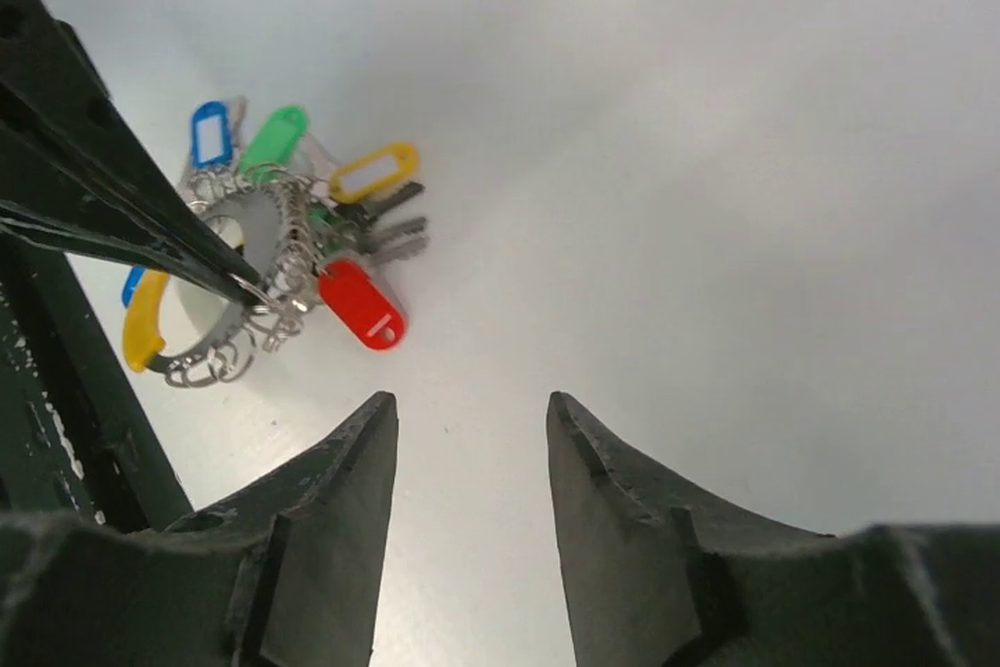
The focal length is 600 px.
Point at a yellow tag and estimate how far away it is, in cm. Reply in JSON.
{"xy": [375, 173], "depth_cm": 30.7}
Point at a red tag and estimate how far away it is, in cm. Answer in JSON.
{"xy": [352, 295], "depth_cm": 26.7}
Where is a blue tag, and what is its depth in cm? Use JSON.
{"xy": [213, 152], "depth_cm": 32.4}
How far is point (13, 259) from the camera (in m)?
0.35
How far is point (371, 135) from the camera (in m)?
0.32
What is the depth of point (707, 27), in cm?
29.6
